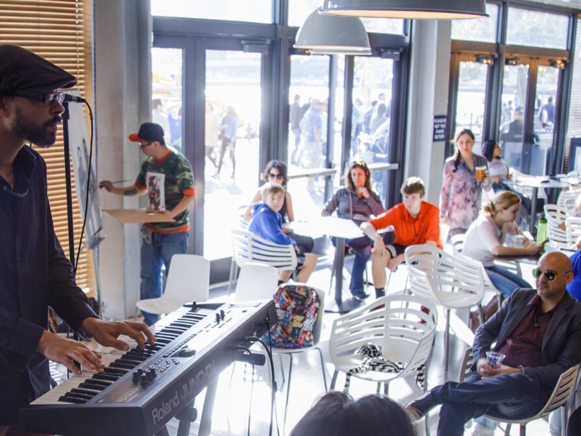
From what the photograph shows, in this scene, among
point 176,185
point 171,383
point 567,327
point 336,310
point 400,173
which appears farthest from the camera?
point 400,173

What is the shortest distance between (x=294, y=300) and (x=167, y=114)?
2.84 meters

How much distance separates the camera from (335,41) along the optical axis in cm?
576

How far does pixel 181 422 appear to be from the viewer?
6.66ft

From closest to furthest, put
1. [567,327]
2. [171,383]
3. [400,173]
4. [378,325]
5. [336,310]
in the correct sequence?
[171,383]
[567,327]
[378,325]
[336,310]
[400,173]

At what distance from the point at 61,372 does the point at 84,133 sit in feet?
5.02

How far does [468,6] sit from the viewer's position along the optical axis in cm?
232

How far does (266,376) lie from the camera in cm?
483

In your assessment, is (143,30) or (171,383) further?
(143,30)

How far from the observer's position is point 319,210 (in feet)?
28.3

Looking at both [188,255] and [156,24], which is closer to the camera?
[188,255]

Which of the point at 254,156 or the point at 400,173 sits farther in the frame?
the point at 400,173

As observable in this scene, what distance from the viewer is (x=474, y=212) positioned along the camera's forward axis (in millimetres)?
8040

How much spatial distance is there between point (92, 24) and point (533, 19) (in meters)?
8.04

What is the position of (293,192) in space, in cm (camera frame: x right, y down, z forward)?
(2, -26, 833)

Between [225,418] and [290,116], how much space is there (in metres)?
4.17

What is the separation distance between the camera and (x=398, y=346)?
14.4 ft

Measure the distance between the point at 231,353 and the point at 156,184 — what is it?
3380mm

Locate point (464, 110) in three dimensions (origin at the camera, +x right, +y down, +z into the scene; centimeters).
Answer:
(216, -135, 1068)

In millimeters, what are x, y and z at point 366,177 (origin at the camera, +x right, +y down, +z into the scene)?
(634, -345, 7132)

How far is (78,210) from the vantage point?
5.33 metres

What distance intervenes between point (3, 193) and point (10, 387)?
1.52 feet

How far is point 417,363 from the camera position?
4.13m
